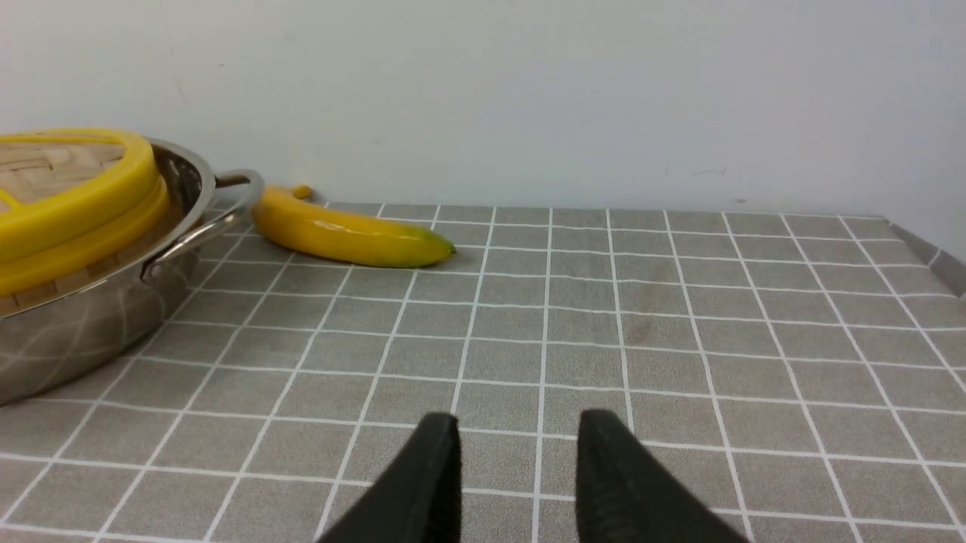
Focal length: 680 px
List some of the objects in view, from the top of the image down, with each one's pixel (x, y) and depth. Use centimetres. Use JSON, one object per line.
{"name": "yellow banana", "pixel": [281, 216], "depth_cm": 47.2}
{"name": "yellow ring", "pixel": [26, 230], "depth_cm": 30.7}
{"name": "metal bowl", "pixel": [45, 346], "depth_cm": 33.6}

